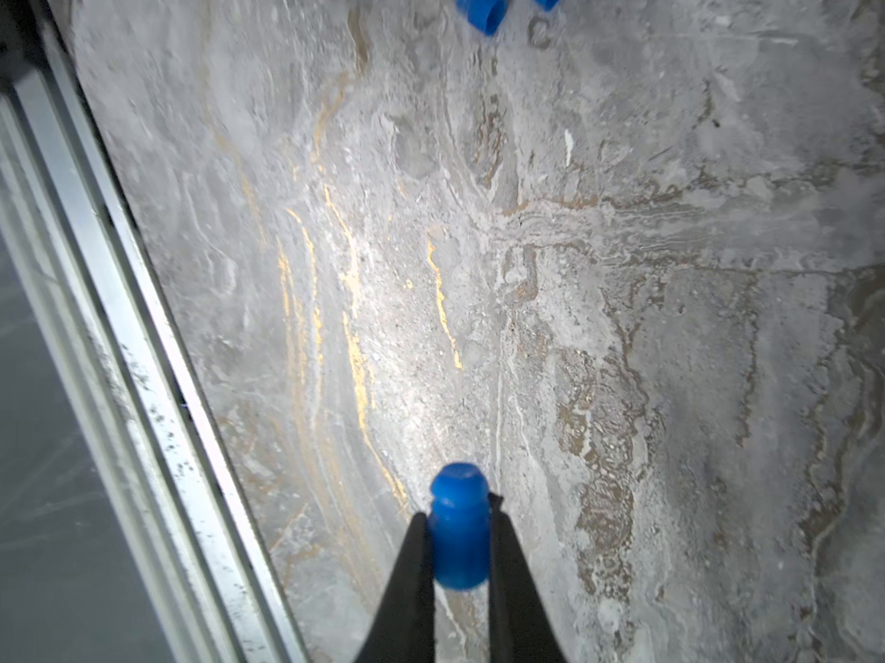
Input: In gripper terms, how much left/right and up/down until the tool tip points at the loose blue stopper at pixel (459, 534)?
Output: Left by 0.3 cm, then up by 1.1 cm
